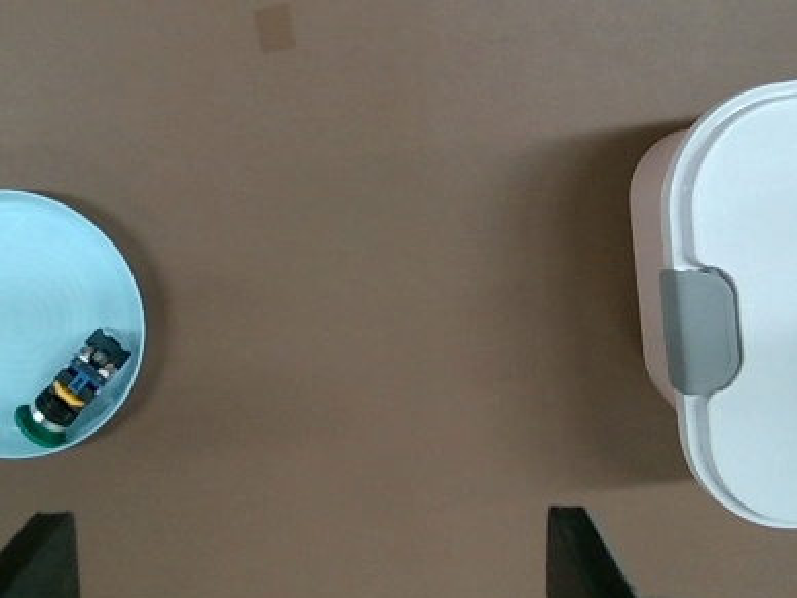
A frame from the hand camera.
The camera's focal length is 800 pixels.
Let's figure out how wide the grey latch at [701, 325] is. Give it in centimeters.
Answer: 4 centimeters
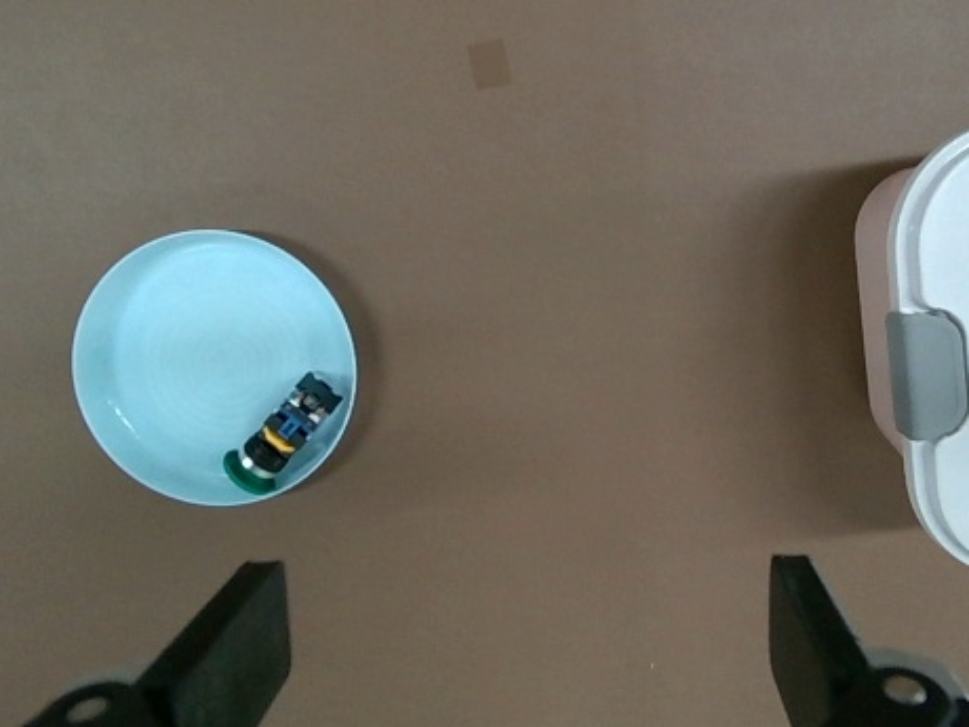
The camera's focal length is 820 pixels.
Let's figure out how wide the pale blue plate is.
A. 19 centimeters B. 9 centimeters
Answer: A.
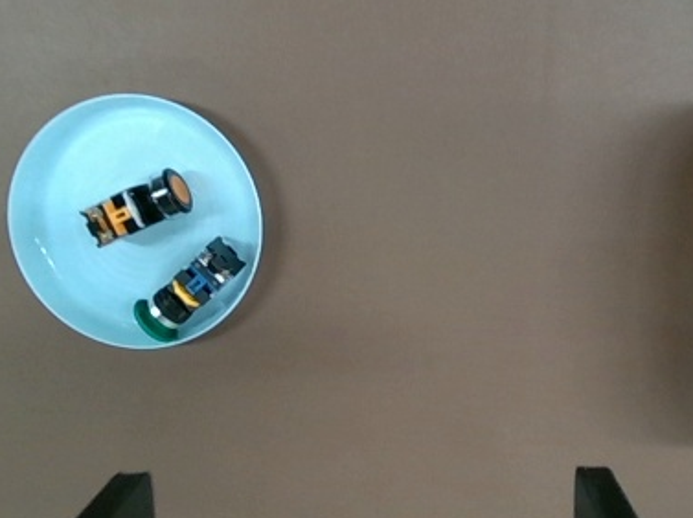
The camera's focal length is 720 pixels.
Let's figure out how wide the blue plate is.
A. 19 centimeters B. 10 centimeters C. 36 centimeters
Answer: A.
